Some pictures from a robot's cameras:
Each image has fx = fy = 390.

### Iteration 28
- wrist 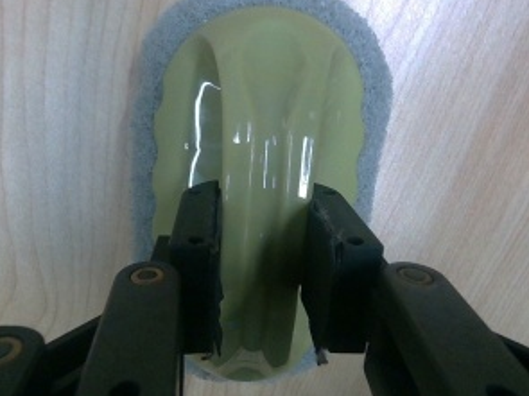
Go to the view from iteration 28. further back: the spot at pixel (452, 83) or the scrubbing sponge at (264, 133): The spot at pixel (452, 83).
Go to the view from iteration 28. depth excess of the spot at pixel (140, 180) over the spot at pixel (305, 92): 5.0 cm.

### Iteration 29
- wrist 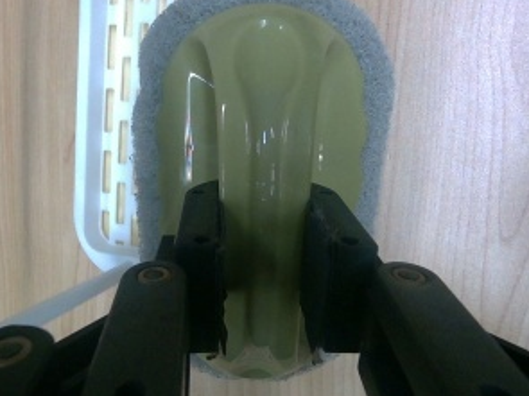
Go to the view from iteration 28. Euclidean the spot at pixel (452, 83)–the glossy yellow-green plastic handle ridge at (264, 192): 9.1 cm.
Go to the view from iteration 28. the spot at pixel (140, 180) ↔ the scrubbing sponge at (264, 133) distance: 7.1 cm.

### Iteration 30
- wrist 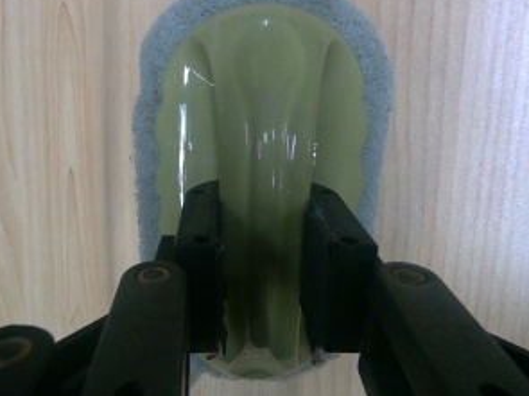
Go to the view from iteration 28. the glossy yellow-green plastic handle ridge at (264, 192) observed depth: 9.3 cm.
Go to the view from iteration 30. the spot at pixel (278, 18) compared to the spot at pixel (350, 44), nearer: The spot at pixel (278, 18).
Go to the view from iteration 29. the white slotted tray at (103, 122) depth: 19.5 cm.
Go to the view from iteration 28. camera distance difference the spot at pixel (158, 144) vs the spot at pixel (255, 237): 2.0 cm.
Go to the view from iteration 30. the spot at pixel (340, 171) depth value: 11.5 cm.
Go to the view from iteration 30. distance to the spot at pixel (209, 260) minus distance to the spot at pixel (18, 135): -15.8 cm.
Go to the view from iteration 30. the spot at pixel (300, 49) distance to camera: 9.4 cm.
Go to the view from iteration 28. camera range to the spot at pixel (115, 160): 14.2 cm.
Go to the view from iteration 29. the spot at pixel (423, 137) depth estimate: 18.5 cm.
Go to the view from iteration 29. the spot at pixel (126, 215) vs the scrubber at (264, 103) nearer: The scrubber at (264, 103).
